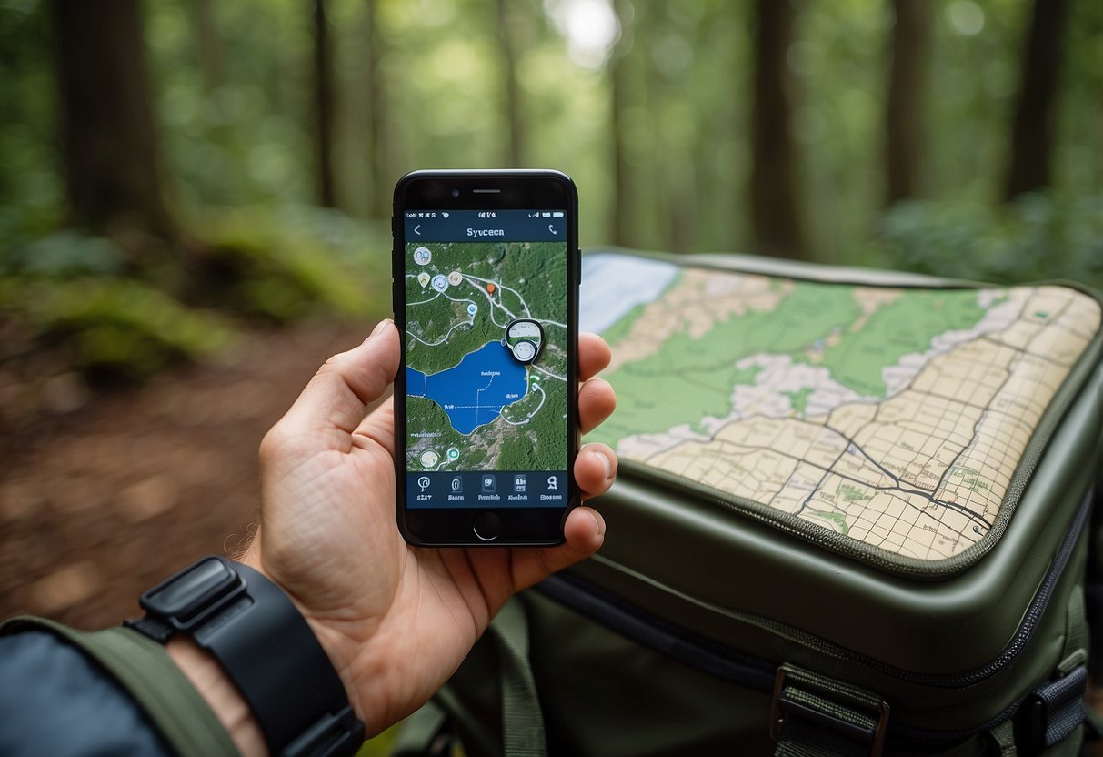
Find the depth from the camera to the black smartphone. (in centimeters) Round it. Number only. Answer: 32
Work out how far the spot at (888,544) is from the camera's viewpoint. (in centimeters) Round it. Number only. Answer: 28
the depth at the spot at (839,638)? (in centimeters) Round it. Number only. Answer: 28
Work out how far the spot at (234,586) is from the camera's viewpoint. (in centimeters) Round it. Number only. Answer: 27
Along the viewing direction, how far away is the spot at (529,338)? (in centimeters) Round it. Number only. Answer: 32
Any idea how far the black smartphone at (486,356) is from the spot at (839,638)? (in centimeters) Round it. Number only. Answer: 15
